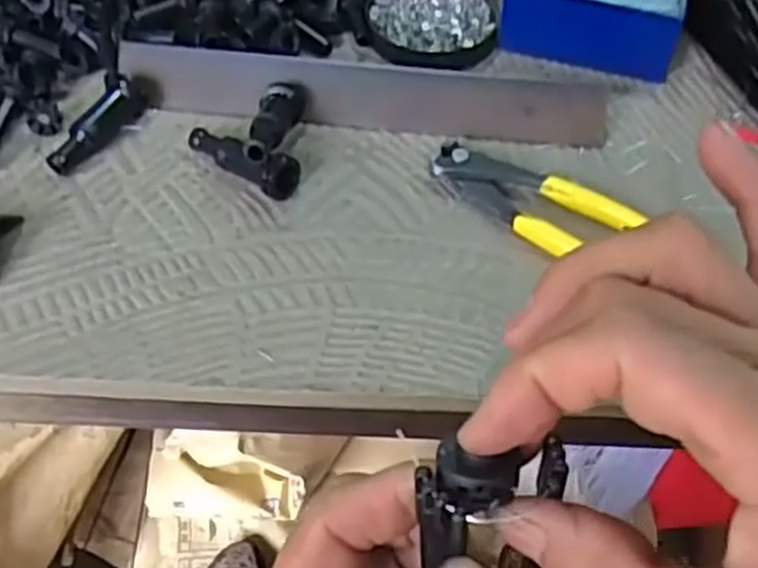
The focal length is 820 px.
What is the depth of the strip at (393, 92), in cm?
47.8
